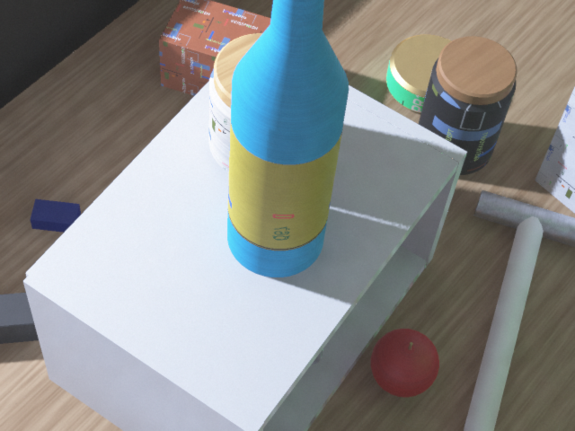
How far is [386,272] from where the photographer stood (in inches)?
42.56

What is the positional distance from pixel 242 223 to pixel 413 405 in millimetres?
285

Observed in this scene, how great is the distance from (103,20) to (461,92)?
438 mm

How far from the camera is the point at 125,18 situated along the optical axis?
4.094 ft

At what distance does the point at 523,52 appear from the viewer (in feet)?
4.121

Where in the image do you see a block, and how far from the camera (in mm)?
[54, 215], 1089 mm

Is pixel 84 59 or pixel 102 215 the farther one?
pixel 84 59

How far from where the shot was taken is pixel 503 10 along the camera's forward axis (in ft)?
4.226

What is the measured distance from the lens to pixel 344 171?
943 mm

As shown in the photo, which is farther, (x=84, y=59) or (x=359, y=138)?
(x=84, y=59)

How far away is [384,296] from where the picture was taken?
106.7cm

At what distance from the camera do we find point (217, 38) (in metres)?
1.145

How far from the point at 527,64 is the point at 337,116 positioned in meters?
0.565

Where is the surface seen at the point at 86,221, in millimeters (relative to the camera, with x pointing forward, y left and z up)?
(902, 156, -5)

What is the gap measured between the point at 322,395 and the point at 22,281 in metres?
0.297

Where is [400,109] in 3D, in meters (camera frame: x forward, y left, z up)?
(1.204, -0.117, 0.111)

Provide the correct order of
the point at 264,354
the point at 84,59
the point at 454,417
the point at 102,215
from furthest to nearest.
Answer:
the point at 84,59 → the point at 454,417 → the point at 102,215 → the point at 264,354

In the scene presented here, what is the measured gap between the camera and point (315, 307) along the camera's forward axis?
0.874 meters
